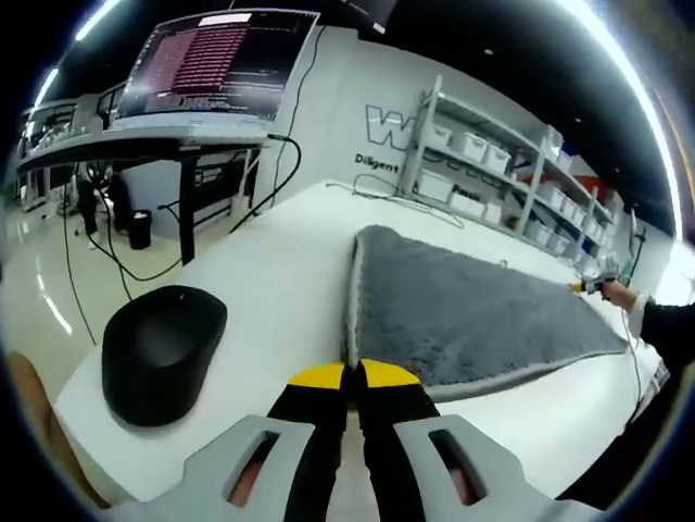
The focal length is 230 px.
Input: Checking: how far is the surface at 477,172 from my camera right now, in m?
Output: 2.570 m
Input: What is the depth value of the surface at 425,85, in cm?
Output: 219.3 cm
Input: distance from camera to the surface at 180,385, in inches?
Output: 2.8 in
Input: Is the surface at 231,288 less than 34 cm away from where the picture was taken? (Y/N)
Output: Y
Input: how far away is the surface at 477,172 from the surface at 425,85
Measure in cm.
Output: 134.3 cm
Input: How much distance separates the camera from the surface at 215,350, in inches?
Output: 4.2 in
